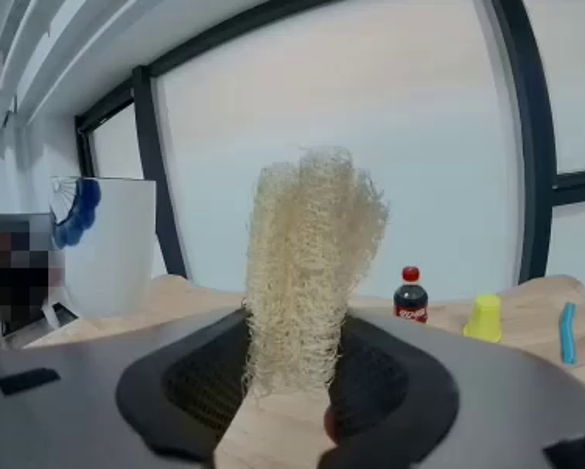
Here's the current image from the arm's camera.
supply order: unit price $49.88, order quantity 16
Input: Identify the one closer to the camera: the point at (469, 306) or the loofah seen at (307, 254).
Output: Looking at the point at (469, 306) and the loofah seen at (307, 254), what sits nearer the lens is the loofah seen at (307, 254).
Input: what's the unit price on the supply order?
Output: the unit price is $49.88.
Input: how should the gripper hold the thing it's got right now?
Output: a gentle but steady squeeze around the middle should work, since the fibrous material looks light and squashable.
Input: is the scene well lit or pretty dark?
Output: it's well lit, with soft bright light coming through the big pale window panels.
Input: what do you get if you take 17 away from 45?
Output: 28
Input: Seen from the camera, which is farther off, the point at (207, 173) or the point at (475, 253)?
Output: Between the point at (207, 173) and the point at (475, 253), the greater distance from the camera belongs to the point at (207, 173).
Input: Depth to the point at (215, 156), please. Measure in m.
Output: The point at (215, 156) has a depth from the camera of 1.036 m.
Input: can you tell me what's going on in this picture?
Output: a dark gripper is holding up a pale fibrous loofah in front of large windows, with a cola bottle, a yellow cup and a blue object on the wooden surface behind it.
